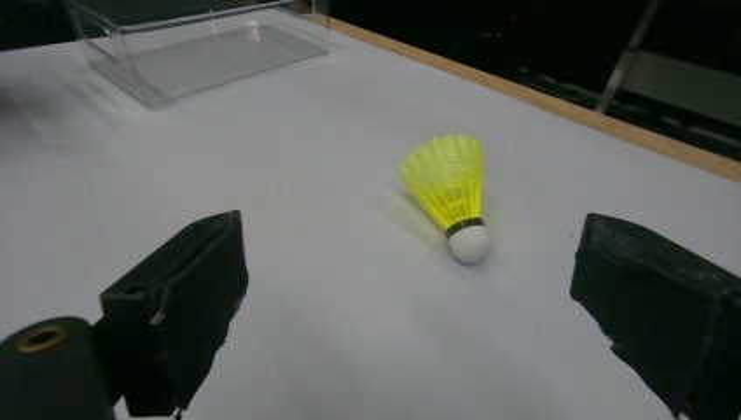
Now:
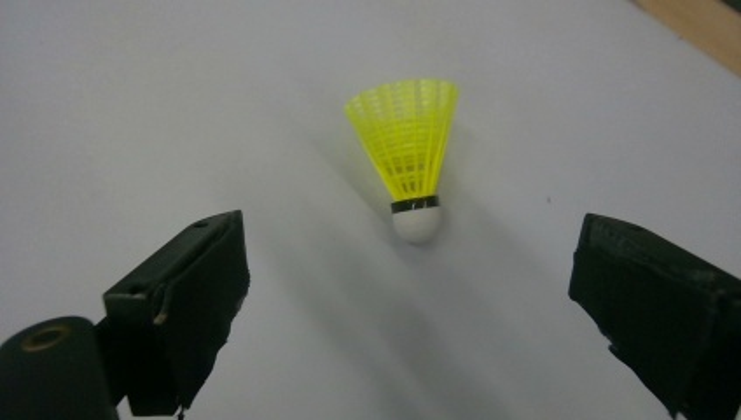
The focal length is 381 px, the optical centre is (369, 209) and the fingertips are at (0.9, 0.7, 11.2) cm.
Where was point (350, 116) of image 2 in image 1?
[406, 169]
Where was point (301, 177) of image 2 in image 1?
[365, 227]
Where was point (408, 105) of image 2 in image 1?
[451, 152]
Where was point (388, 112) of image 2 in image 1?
[438, 157]
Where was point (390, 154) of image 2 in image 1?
[442, 188]
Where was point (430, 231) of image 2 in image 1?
[479, 250]
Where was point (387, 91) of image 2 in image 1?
[435, 143]
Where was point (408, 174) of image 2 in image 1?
[458, 202]
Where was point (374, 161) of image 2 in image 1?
[428, 201]
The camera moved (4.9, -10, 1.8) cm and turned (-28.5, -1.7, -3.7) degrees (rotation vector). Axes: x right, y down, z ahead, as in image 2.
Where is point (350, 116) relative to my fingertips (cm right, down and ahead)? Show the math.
In image 1: (406, 169)
Lens distortion: small
With the camera's turn undone = (406, 169) rotated by (28.5, 1.7, 3.7) degrees = (437, -50)
Disparity in y = -50 − 116 = -166 px
Pixels from centre = -50 − 209 = -259 px
Depth = (focal length × move down − pixels from centre × move ahead) ÷ disparity = (381 × (-10) − (-259) × 1.8) ÷ (-166) = (-3810 − (-466.2)) ÷ (-166) = -3343.8 ÷ (-166) = 20.1 cm
Right of the camera = (x − centre x) × depth ÷ focal length = (350 − 369) × 20.1 ÷ 381 = -1.0 cm
Down from the camera = (y − centre y) × depth ÷ focal length = (116 − 209) × 20.1 ÷ 381 = -4.9 cm
From the fingertips = (right, down, depth) − fingertips = (-1.0, -4.9, 20.1) − (0.9, 0.7, 11.2) = (-1.9, -5.6, 8.9) cm
Between the fingers? no
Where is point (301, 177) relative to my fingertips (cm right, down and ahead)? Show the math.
In image 1: (365, 227)
Lens distortion: small
With the camera's turn undone = (365, 227) rotated by (28.5, 1.7, 3.7) degrees = (382, 25)
Disparity in y = 25 − 177 = -152 px
Pixels from centre = 25 − 209 = -184 px
Depth = (focal length × move down − pixels from centre × move ahead) ÷ disparity = (381 × (-10) − (-184) × 1.8) ÷ (-152) = (-3810 − (-331.2)) ÷ (-152) = -3478.8 ÷ (-152) = 22.9 cm
Right of the camera = (x − centre x) × depth ÷ focal length = (301 − 369) × 22.9 ÷ 381 = -4.1 cm
Down from the camera = (y − centre y) × depth ÷ focal length = (177 − 209) × 22.9 ÷ 381 = -1.9 cm
From the fingertips = (right, down, depth) − fingertips = (-4.1, -1.9, 22.9) − (0.9, 0.7, 11.2) = (-5.0, -2.6, 11.7) cm
Between the fingers? no
